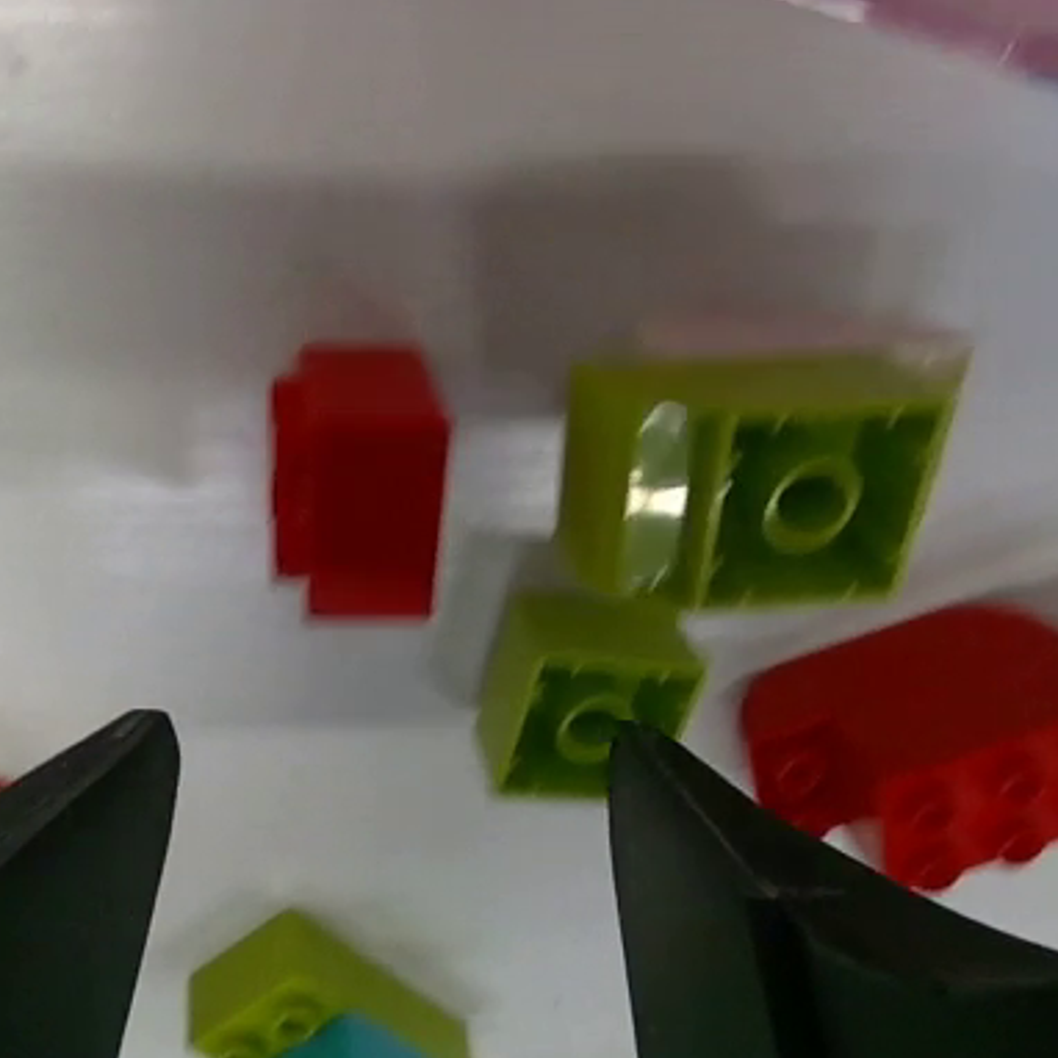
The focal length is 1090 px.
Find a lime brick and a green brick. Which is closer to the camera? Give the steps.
Lime brick: pixel (727, 483), depth ≈ 15.0 cm
Green brick: pixel (577, 666), depth ≈ 18.3 cm
Depths: 15.0 < 18.3
Answer: lime brick
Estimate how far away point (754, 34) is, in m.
0.15
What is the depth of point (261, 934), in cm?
23.4
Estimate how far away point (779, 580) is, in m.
0.16
